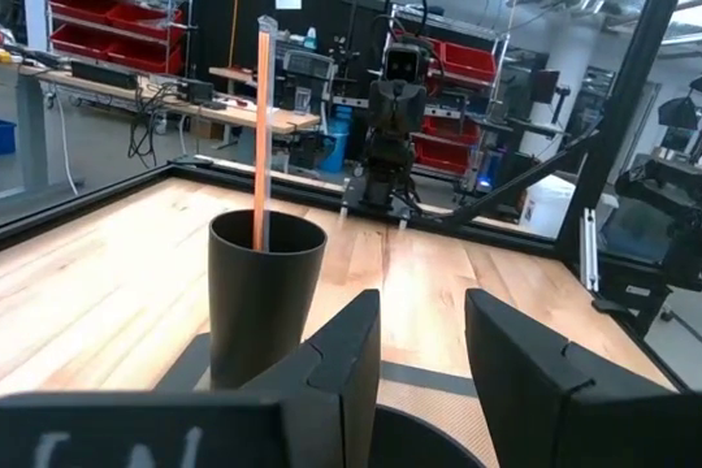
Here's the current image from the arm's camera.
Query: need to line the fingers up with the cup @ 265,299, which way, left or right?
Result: left
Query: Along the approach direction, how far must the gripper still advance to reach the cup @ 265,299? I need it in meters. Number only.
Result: 0.137
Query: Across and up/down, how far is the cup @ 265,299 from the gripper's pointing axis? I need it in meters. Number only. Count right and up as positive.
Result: [-0.086, -0.070]
